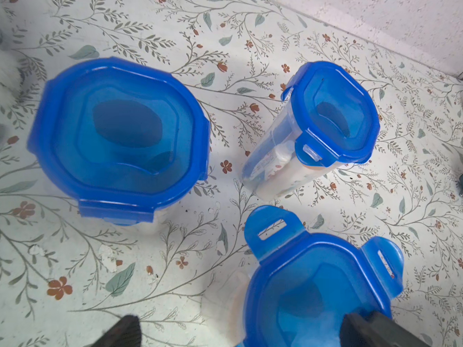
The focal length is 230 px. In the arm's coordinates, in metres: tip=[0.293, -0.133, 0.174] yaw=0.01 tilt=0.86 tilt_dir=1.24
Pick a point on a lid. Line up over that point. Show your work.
Lid: at (105, 167)
Spot straight below the gripper: (189, 299)
Offset right in the picture ≈ -0.066 m
Offset up in the picture ≈ 0.069 m
Picture right, in the arm's axes = (cos(yaw), sin(yaw)) = (cos(0.01), sin(0.01)) = (1.000, 0.010)
Picture up, in the arm's axes = (-sin(yaw), cos(yaw)) = (-0.010, 1.000)
Move = offset right * picture right + offset up * picture up = -0.066 * (1.000, 0.010) + 0.069 * (-0.010, 1.000) = (-0.067, 0.068) m
Goal = tip + move = (0.293, -0.133) + (-0.067, 0.068) = (0.226, -0.065) m
Distance to move = sqrt((-0.067)^2 + 0.068^2) = 0.095 m
Lined up before the move (within 0.02 m)? 0.095 >= 0.02, so no
